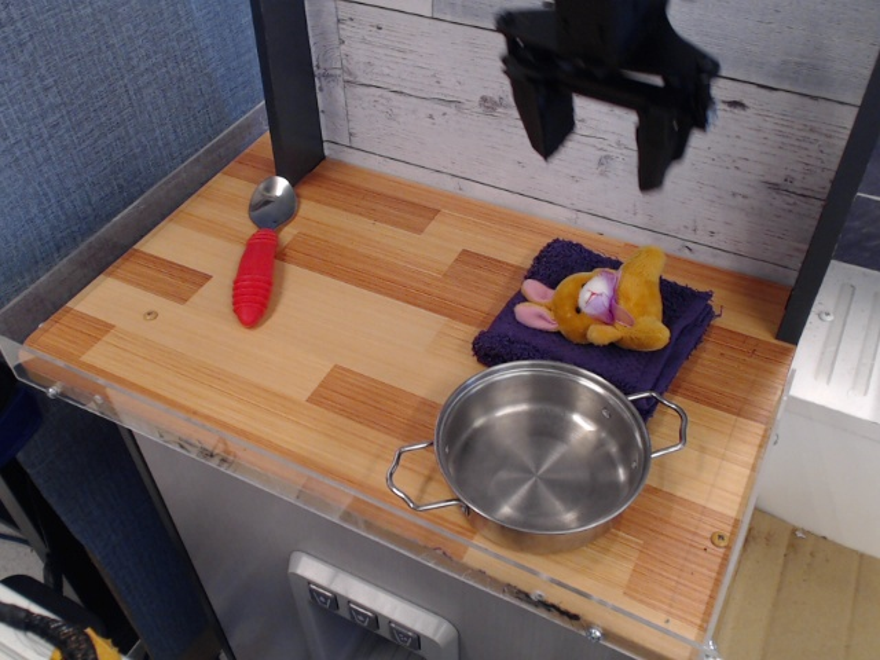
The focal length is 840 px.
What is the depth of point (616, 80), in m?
0.359
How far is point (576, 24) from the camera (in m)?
0.332
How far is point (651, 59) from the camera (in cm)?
33.5
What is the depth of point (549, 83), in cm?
37.8
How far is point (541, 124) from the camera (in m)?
0.391
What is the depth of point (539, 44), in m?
0.356
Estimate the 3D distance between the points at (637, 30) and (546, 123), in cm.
6.7
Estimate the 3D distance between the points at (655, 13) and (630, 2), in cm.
2.7
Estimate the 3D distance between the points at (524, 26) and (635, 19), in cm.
5.1
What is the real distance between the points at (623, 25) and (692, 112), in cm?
4.5
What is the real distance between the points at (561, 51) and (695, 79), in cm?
5.7
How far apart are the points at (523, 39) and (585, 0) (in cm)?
4.6
